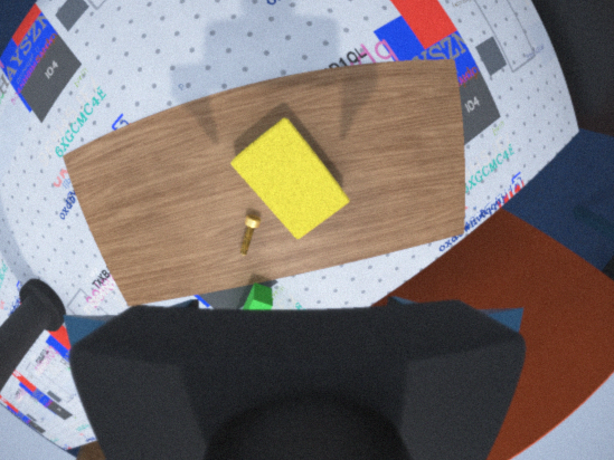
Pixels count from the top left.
### What's farther from the viewpoint: the sponge at pixel column 290, row 179 or the bolt at pixel column 249, row 231?
The more distant is the bolt.

### How far away from the viewer does the spot at pixel column 134, row 204 sit?
10.8 in, roughly.

### The spot at pixel column 12, row 238 or the spot at pixel column 79, row 98, farther from camera?
The spot at pixel column 12, row 238 is the more distant one.

### how about the spot at pixel column 499, row 10, is it farther than 20 in from the camera
no

### Estimate, in the real 3D scene, the distance from the bolt at pixel column 249, row 231 to the sponge at pixel column 290, row 179.
Roughly 2.9 in in a straight line.

